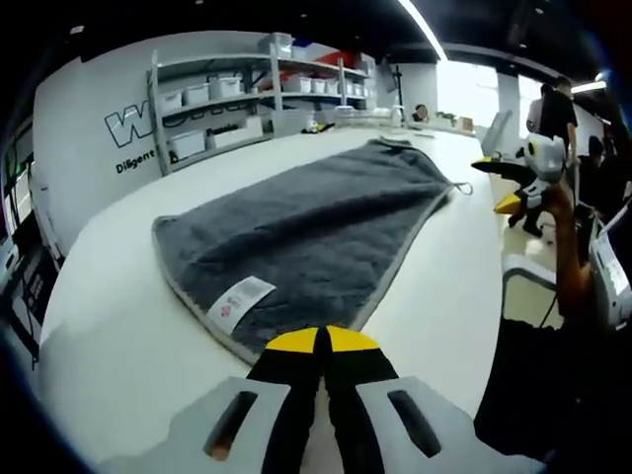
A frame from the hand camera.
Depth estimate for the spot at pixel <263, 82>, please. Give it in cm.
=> 248.7 centimetres.
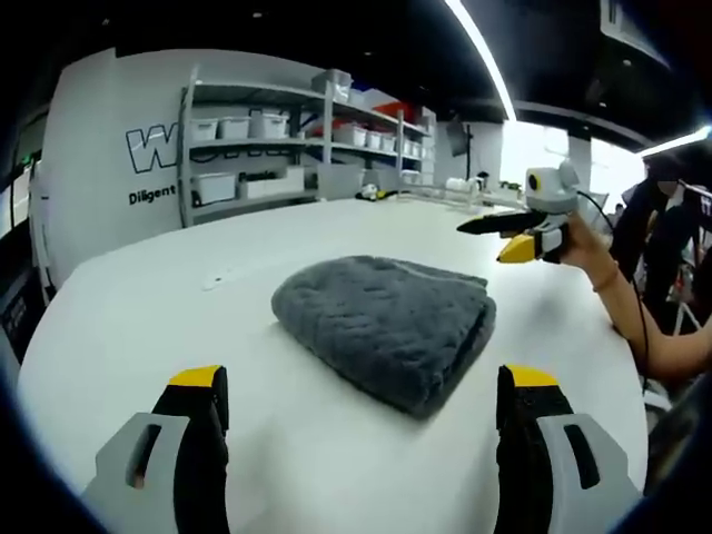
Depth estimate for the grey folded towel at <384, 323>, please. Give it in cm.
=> 18.3 centimetres.
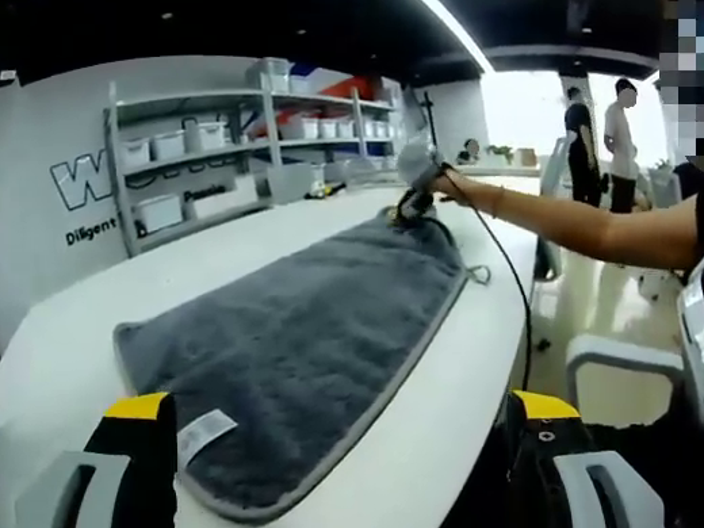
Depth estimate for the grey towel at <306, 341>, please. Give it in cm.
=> 26.5 centimetres.
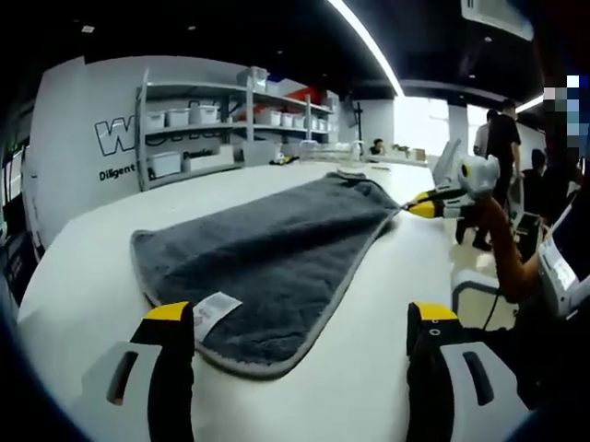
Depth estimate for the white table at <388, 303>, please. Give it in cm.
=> 15.1 centimetres.
